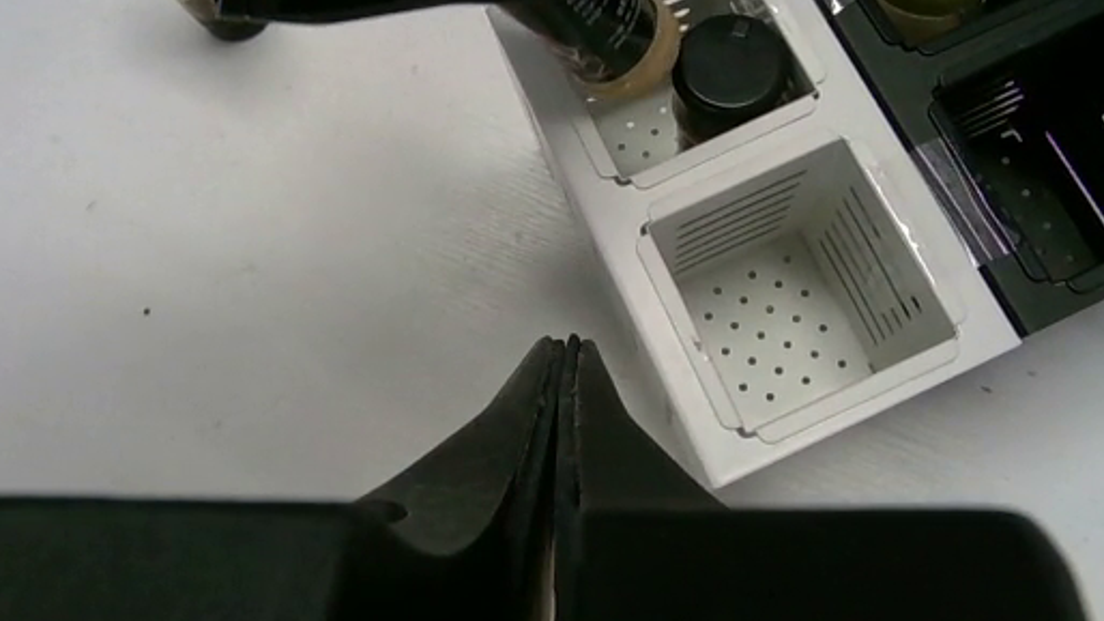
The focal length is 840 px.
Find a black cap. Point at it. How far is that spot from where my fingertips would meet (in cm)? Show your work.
Where the fingertips would meet: at (566, 360), depth ~ 14.9 cm
Black cap: at (733, 71), depth ~ 29.0 cm
Forward = object depth - fingertip depth = 29.0 - 14.9 = 14.1 cm
Right of the fingertips ~ 5.2 cm
Down from the fingertips ~ -8.4 cm
Straight-line distance = sqrt(forward**2 + right**2 + down**2) = sqrt(14.1**2 + 5.2**2 + (-8.4)**2) = 17.2 cm
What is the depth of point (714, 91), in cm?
28.8
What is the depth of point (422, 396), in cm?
40.4
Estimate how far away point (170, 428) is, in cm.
41.1
